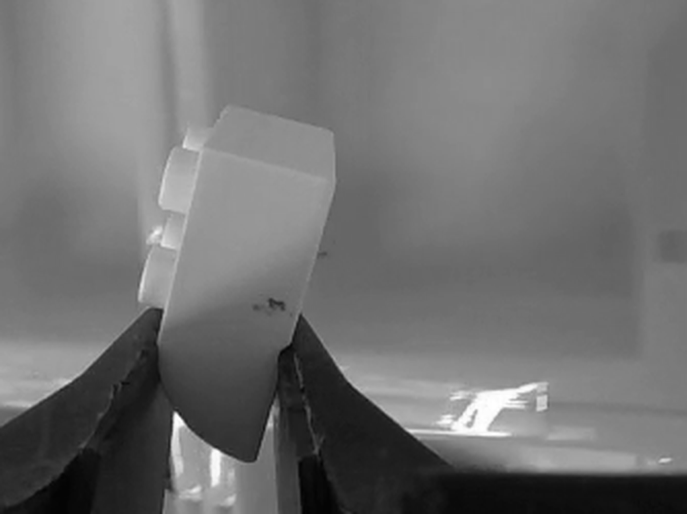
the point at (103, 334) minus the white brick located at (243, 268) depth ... 0.10 meters
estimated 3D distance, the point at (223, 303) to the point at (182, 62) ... 0.09 meters
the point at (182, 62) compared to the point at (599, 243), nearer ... the point at (182, 62)
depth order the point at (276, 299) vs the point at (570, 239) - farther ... the point at (570, 239)
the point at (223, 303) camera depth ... 0.13 meters
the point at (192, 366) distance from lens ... 0.13 meters
